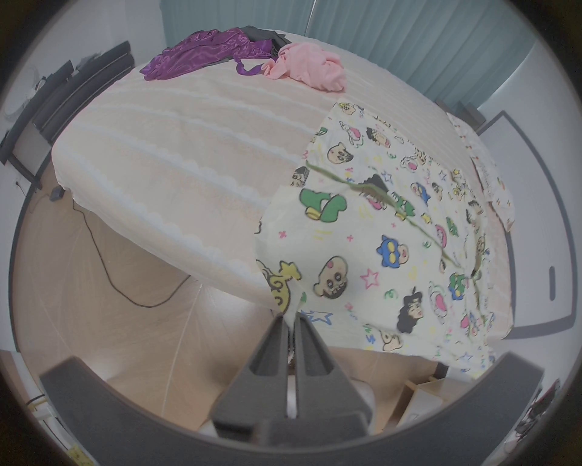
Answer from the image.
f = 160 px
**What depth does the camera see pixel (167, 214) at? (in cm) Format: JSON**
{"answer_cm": 14.8}

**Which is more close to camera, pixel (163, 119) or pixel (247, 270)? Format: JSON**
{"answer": "pixel (247, 270)"}

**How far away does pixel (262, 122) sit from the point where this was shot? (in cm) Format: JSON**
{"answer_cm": 21.2}

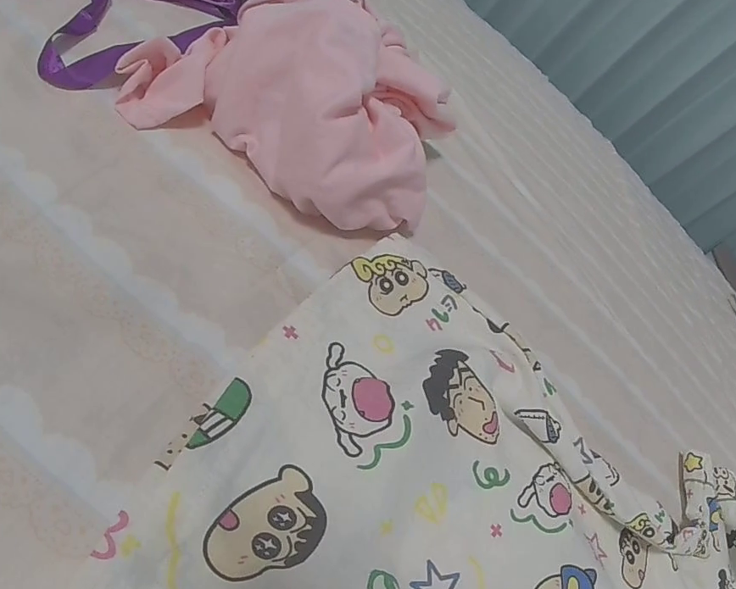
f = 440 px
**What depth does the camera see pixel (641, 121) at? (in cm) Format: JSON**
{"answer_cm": 120.9}

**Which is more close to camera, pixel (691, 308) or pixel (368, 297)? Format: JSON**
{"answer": "pixel (368, 297)"}

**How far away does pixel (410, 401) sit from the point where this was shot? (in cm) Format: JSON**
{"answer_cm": 21.8}

